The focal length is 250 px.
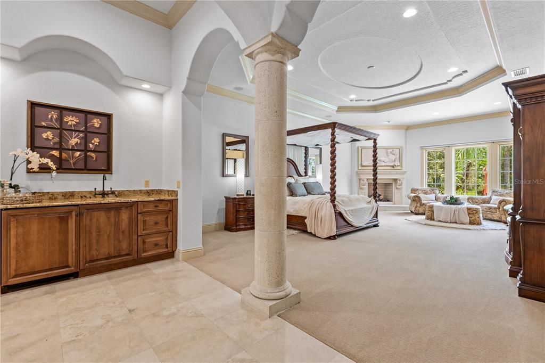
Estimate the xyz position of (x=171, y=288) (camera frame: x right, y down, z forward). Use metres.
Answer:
(-1.07, 1.13, 2.67)

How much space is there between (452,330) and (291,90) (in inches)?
212

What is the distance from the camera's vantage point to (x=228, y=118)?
232 inches

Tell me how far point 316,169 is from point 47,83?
6648 mm

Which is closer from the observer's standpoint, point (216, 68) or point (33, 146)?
point (33, 146)

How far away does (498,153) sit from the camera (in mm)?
7562

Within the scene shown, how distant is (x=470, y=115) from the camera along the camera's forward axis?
25.9ft

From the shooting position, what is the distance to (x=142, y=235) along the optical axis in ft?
11.1

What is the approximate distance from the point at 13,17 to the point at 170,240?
121 inches

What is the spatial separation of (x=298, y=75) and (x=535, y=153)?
4024 mm

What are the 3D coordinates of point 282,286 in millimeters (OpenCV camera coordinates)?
(89, 945, 2277)

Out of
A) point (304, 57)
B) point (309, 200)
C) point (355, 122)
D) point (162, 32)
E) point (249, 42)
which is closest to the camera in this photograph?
point (249, 42)

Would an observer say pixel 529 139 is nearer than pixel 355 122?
Yes

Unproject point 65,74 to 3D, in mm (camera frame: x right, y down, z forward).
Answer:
(-2687, -1393, 3273)

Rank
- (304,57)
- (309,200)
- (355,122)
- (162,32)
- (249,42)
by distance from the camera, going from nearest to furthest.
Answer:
(249,42)
(162,32)
(304,57)
(309,200)
(355,122)

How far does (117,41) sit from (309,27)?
2615 mm

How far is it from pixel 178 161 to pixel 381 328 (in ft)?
10.4

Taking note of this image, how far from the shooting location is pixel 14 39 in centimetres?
268

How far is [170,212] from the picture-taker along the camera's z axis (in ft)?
11.9

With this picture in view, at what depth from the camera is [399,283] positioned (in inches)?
110

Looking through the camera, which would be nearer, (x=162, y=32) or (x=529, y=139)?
(x=529, y=139)

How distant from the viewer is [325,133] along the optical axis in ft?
20.0

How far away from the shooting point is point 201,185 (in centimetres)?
379
